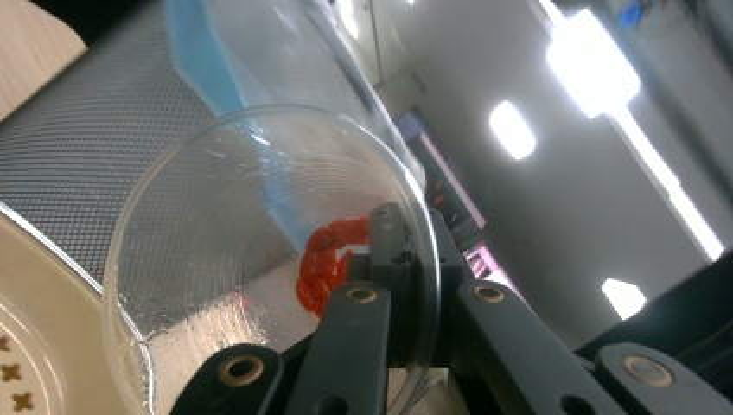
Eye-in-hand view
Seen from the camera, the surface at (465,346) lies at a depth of 0.066 m.
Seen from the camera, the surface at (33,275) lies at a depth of 0.141 m.
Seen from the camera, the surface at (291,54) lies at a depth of 0.181 m.
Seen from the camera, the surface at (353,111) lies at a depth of 0.198 m.
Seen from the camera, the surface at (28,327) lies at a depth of 0.139 m.
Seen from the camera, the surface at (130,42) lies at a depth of 0.206 m.
